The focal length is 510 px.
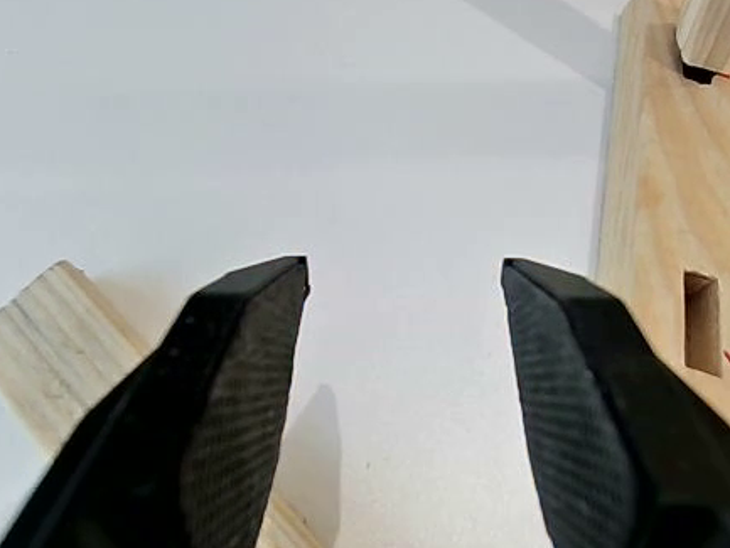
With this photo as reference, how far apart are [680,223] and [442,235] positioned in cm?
9.1

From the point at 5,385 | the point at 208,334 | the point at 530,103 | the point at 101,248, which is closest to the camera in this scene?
the point at 208,334

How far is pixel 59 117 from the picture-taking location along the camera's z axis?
219mm

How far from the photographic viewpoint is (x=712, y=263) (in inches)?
7.08

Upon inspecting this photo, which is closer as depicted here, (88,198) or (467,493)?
(467,493)

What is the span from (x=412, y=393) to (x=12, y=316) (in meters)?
0.129

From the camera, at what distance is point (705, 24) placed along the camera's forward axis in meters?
0.199

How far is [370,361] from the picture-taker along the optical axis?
0.182 m

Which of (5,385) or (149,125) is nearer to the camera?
(5,385)

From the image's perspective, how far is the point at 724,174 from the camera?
19.8cm

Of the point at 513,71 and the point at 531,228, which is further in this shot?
the point at 513,71

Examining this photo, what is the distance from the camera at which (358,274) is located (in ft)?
0.647

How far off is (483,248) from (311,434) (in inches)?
3.84

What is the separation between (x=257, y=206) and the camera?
0.207 metres

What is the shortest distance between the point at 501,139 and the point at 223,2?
0.152 m

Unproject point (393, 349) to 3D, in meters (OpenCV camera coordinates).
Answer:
(0.011, 0.027, 0.185)

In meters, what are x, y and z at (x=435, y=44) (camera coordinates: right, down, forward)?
(0.036, -0.116, 0.254)

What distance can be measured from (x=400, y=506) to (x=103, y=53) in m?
0.225

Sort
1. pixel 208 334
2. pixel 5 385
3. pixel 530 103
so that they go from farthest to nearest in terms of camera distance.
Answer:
pixel 530 103, pixel 5 385, pixel 208 334

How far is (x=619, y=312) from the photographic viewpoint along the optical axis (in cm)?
7.0

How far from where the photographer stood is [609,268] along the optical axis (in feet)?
0.634

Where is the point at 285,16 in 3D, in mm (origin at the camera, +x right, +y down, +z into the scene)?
(-39, -128, 254)

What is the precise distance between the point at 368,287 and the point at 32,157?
14.0 cm
